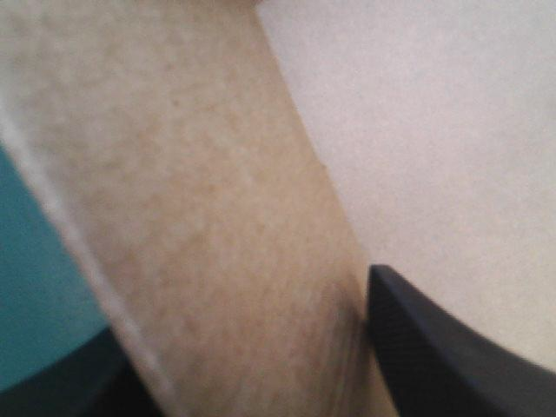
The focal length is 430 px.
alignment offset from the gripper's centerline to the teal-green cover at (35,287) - left by 95 mm / down by 25 mm
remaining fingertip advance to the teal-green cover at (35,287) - 44 mm
